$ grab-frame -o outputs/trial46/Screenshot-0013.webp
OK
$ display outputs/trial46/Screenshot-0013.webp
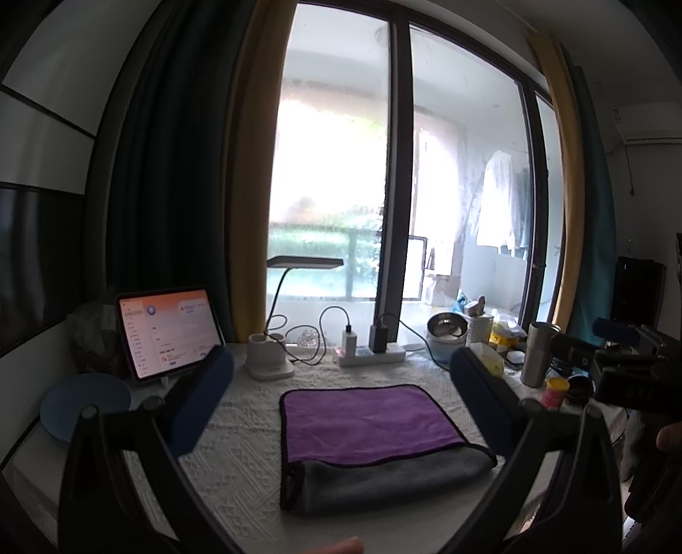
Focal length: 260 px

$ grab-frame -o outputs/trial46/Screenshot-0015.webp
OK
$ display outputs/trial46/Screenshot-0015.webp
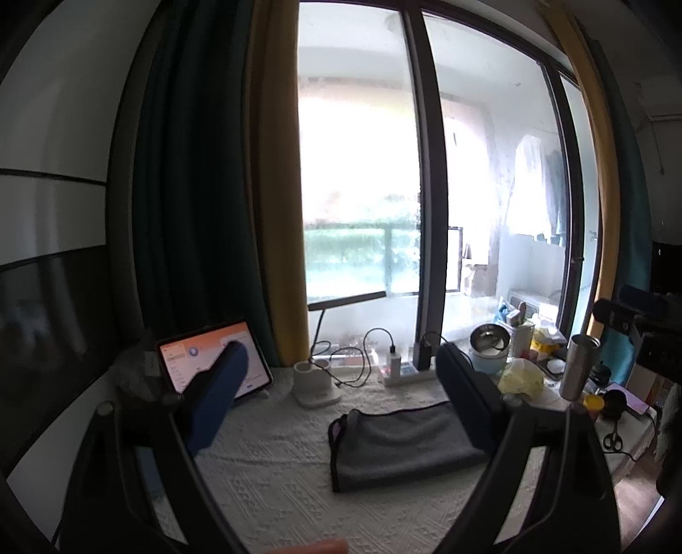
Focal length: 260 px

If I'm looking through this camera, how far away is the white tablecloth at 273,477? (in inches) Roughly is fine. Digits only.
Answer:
13
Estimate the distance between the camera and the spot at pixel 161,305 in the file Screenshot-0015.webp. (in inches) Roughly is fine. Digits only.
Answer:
21
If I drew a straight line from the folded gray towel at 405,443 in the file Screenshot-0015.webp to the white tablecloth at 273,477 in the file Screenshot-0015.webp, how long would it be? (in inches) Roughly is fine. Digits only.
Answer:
9
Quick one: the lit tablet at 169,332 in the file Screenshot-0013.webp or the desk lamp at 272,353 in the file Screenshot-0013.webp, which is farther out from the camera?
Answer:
desk lamp
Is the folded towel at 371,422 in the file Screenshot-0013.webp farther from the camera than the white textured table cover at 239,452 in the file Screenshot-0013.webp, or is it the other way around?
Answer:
folded towel
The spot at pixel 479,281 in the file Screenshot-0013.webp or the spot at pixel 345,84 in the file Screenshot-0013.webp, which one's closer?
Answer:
spot at pixel 345,84 in the file Screenshot-0013.webp
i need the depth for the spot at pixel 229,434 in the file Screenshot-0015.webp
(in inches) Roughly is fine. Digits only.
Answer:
16
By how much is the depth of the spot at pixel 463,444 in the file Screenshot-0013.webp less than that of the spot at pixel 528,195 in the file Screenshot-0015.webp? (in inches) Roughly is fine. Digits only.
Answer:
20
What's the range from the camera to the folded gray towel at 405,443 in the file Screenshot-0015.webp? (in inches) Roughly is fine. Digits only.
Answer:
15
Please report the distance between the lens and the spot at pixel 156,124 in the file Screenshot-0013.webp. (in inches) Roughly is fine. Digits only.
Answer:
17
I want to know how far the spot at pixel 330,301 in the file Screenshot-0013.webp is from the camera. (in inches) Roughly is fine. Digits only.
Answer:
32
